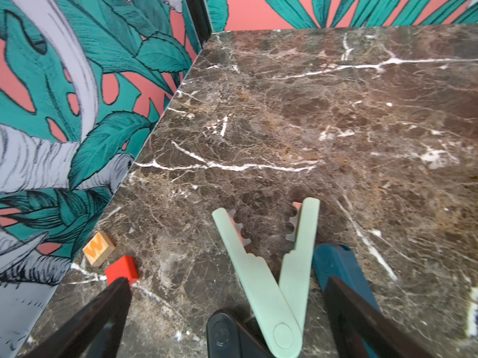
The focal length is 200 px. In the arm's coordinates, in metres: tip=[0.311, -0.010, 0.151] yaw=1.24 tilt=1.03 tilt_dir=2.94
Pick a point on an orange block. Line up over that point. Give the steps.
Orange block: pixel (99, 249)
Spot straight below the gripper: (250, 295)
Offset right in the image ≈ -0.197 m
Offset up in the image ≈ 0.052 m
Image right, in the arm's axes = (cos(yaw), sin(yaw)) = (cos(1.24), sin(1.24)) = (0.325, 0.946)
Image up, in the arm's axes = (-sin(yaw), cos(yaw)) = (-0.946, 0.325)
Move = offset right × image right + offset up × image up = -0.197 × (0.325, 0.946) + 0.052 × (-0.946, 0.325) = (-0.113, -0.169) m
Goal = tip + move = (0.311, -0.010) + (-0.113, -0.169) = (0.198, -0.179) m
Length of the move = √((-0.113)² + (-0.169)²) = 0.203 m
Lined up to begin with (within 0.02 m)? 0.203 ≥ 0.02, so no
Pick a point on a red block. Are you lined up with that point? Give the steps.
Red block: pixel (122, 269)
Spot straight below the gripper: (250, 295)
Offset right in the image ≈ -0.154 m
Offset up in the image ≈ 0.027 m
Image right, in the arm's axes = (cos(yaw), sin(yaw)) = (cos(1.24), sin(1.24)) = (0.325, 0.946)
Image up, in the arm's axes = (-sin(yaw), cos(yaw)) = (-0.946, 0.325)
Move = offset right × image right + offset up × image up = -0.154 × (0.325, 0.946) + 0.027 × (-0.946, 0.325) = (-0.076, -0.137) m
Goal = tip + move = (0.311, -0.010) + (-0.076, -0.137) = (0.235, -0.147) m
Length of the move = √((-0.076)² + (-0.137)²) = 0.157 m
Lined up (within 0.02 m)? 0.157 ≥ 0.02, so no
